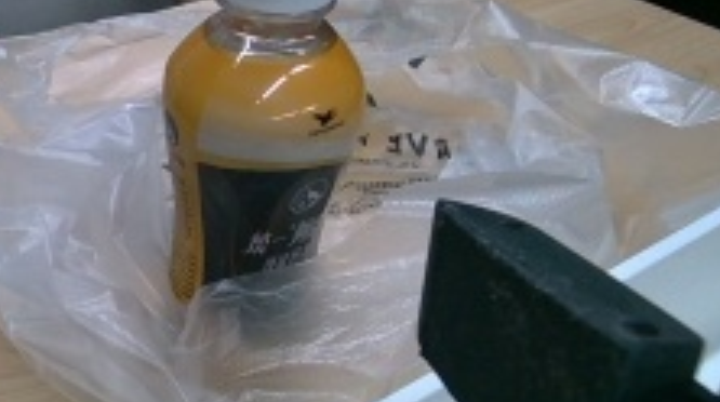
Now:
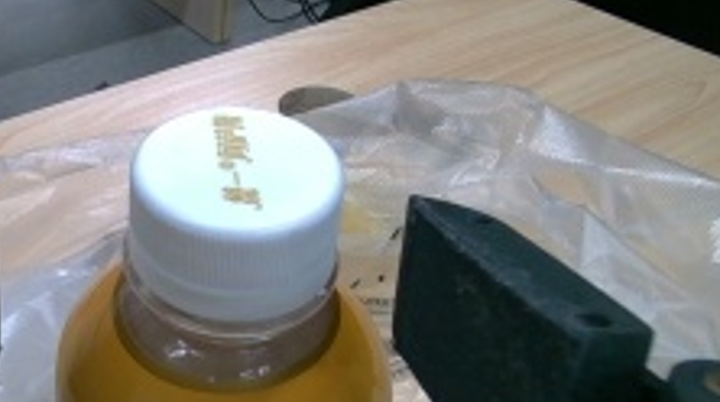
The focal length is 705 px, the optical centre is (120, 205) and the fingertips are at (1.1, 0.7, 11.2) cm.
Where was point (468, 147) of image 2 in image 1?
[432, 29]
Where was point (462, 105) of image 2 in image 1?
out of view
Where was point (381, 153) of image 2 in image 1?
[367, 32]
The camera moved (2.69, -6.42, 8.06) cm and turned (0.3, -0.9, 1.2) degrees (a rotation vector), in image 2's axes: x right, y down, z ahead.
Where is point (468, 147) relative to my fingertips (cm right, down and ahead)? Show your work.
Same point in image 1: (432, 29)
Lens distortion: small
Corrected for the turn = (432, 29) rotated by (-0.3, 0.9, -1.2) degrees = (441, 25)
Disparity in y = 25 - 147 = -122 px
Pixels from centre = 25 - 205 = -180 px
Depth = (focal length * move down - pixels from centre * move ahead) / disparity = (705 * (-6.42) - (-180) * 8.06) / (-122) = (-4526.1 - (-1450.8)) / (-122) = -3075.3 / (-122) = 25.2 cm
Right of the camera = (x - centre x) * depth / focal length = (468 - 120) * 25.2 / 705 = 12.4 cm
Down from the camera = (y - centre y) * depth / focal length = (147 - 205) * 25.2 / 705 = -2.1 cm
From the fingertips = (right, down, depth) - fingertips = (12.4, -2.1, 25.2) - (1.1, 0.7, 11.2) = (11.3, -2.8, 14.0) cm
Between the fingers? no
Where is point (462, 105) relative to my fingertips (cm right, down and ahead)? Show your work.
Same point in image 1: out of view, so can't triangulate
Depth by eye ~ 25.0 cm
Right of the camera = (x - centre x) * depth / focal length = (462 - 120) * 25.0 / 705 = 12.1 cm
Down from the camera = (y - centre y) * depth / focal length = (105 - 205) * 25.0 / 705 = -3.5 cm
From the fingertips = (right, down, depth) - fingertips = (12.1, -3.5, 25.0) - (1.1, 0.7, 11.2) = (11.0, -4.2, 13.8) cm
Between the fingers? no
